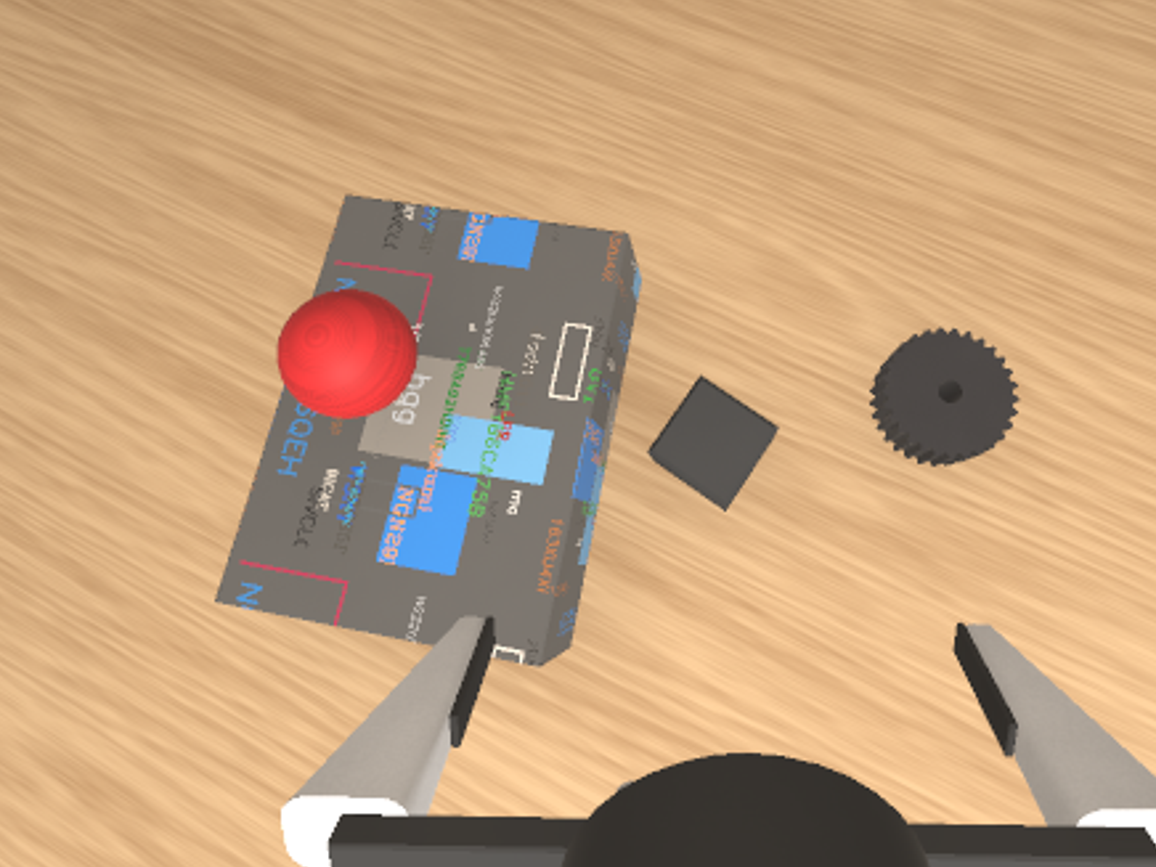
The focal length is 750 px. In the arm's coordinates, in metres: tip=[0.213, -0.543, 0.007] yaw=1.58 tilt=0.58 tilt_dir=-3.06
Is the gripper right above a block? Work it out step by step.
Block: pixel (711, 444)
Going straight down, the gripper lands at: (722, 602)
Offset right in the picture: about -0.004 m
Offset up in the picture: about 0.052 m
Picture right, in the arm's axes = (cos(yaw), sin(yaw)) = (cos(1.58), sin(1.58)) = (-0.009, 1.000)
Picture up, in the arm's axes = (-sin(yaw), cos(yaw)) = (-1.000, -0.009)
Move = offset right * picture right + offset up * picture up = -0.004 * (-0.009, 1.000) + 0.052 * (-1.000, -0.009) = (-0.052, -0.004) m
New position = tip + move = (0.213, -0.543) + (-0.052, -0.004) = (0.161, -0.547) m
Distance to move = sqrt((-0.052)^2 + (-0.004)^2) = 0.052 m
Lined up (within 0.02 m)? 0.052 >= 0.02, so no
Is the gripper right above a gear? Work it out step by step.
Gear: pixel (961, 383)
Going straight down, the gripper lands at: (722, 602)
Offset right in the picture: about 0.084 m
Offset up in the picture: about 0.075 m
Picture right, in the arm's axes = (cos(yaw), sin(yaw)) = (cos(1.58), sin(1.58)) = (-0.009, 1.000)
Picture up, in the arm's axes = (-sin(yaw), cos(yaw)) = (-1.000, -0.009)
Move = offset right * picture right + offset up * picture up = 0.084 * (-0.009, 1.000) + 0.075 * (-1.000, -0.009) = (-0.076, 0.083) m
New position = tip + move = (0.213, -0.543) + (-0.076, 0.083) = (0.137, -0.460) m
Distance to move = sqrt((-0.076)^2 + 0.083^2) = 0.113 m
Lined up (within 0.02 m)? 0.113 >= 0.02, so no
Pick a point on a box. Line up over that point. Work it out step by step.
Box: pixel (457, 444)
Going straight down, the gripper lands at: (722, 602)
Offset right in the picture: about -0.086 m
Offset up in the picture: about 0.050 m
Picture right, in the arm's axes = (cos(yaw), sin(yaw)) = (cos(1.58), sin(1.58)) = (-0.009, 1.000)
Picture up, in the arm's axes = (-sin(yaw), cos(yaw)) = (-1.000, -0.009)
Move = offset right * picture right + offset up * picture up = -0.086 * (-0.009, 1.000) + 0.050 * (-1.000, -0.009) = (-0.049, -0.086) m
New position = tip + move = (0.213, -0.543) + (-0.049, -0.086) = (0.164, -0.629) m
Distance to move = sqrt((-0.049)^2 + (-0.086)^2) = 0.099 m
Lined up to begin with (within 0.02 m)? 0.099 >= 0.02, so no
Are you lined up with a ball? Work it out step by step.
Ball: pixel (346, 353)
Going straight down, the gripper lands at: (722, 602)
Offset right in the picture: about -0.107 m
Offset up in the picture: about 0.070 m
Picture right, in the arm's axes = (cos(yaw), sin(yaw)) = (cos(1.58), sin(1.58)) = (-0.009, 1.000)
Picture up, in the arm's axes = (-sin(yaw), cos(yaw)) = (-1.000, -0.009)
Move = offset right * picture right + offset up * picture up = -0.107 * (-0.009, 1.000) + 0.070 * (-1.000, -0.009) = (-0.069, -0.108) m
New position = tip + move = (0.213, -0.543) + (-0.069, -0.108) = (0.144, -0.651) m
Distance to move = sqrt((-0.069)^2 + (-0.108)^2) = 0.128 m
Lined up (within 0.02 m)? 0.128 >= 0.02, so no
